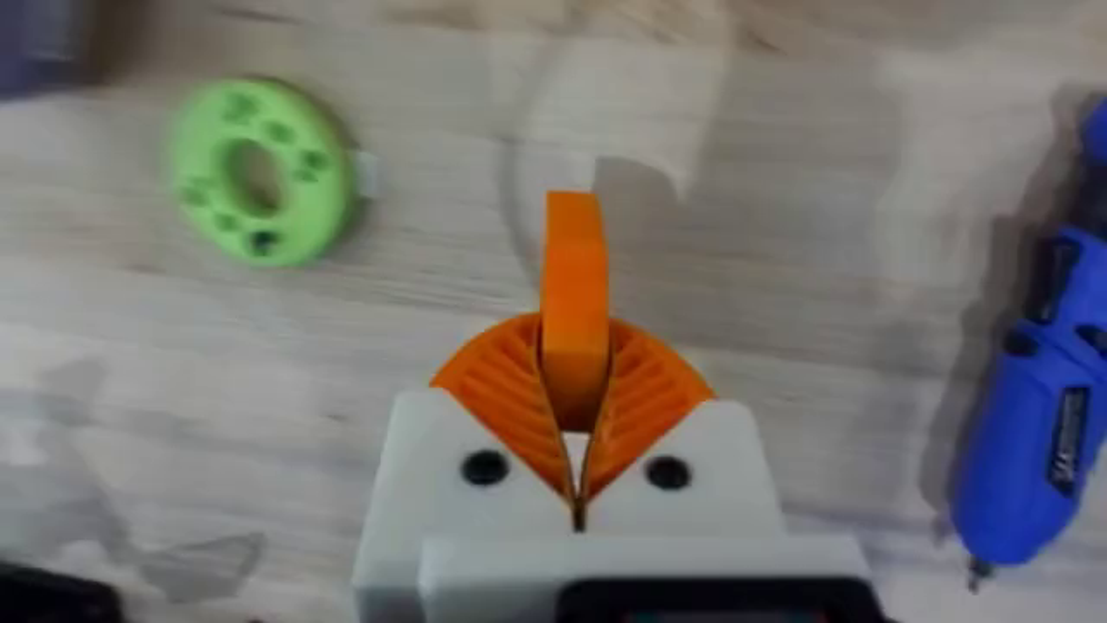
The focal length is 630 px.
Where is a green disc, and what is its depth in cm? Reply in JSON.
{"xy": [248, 113], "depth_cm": 29.4}
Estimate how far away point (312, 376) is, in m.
0.363
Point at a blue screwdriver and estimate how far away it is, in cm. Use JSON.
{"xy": [1028, 461], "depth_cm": 27.2}
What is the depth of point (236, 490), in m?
0.401
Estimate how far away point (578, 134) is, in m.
0.293
